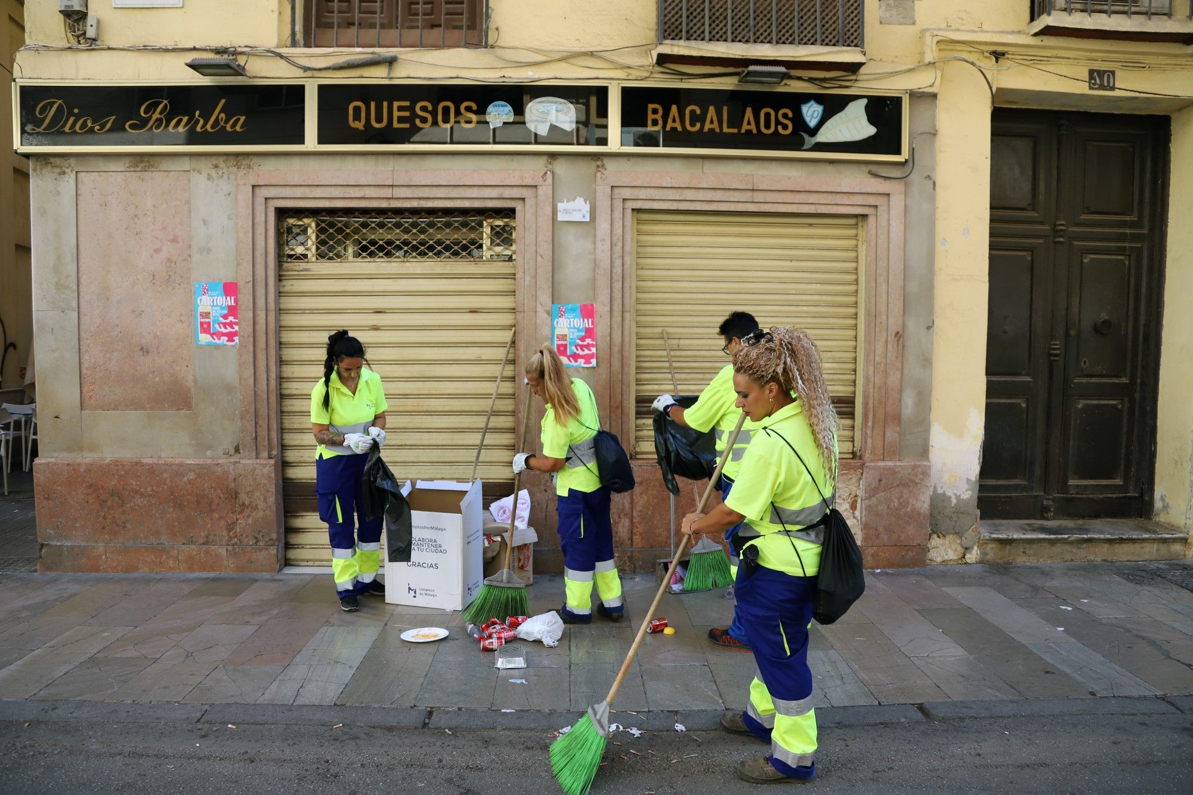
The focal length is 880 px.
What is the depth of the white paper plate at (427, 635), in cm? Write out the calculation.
Edges: (400, 637), (449, 633)
Actual size ≈ 31.4 cm
Size in the image = √((449 - 400)² + (637 - 633)²) = 49 px
Distance from the camera = focal length × actual size / size in the image = 880 × 31.4 / 49 = 563.9 cm
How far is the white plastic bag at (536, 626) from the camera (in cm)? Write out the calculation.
Edges: (516, 629), (563, 629)
Actual size ≈ 29.6 cm
Size in the image = 563 - 516 = 47 px
Distance from the camera = focal length × actual size / size in the image = 880 × 29.6 / 47 = 554.2 cm
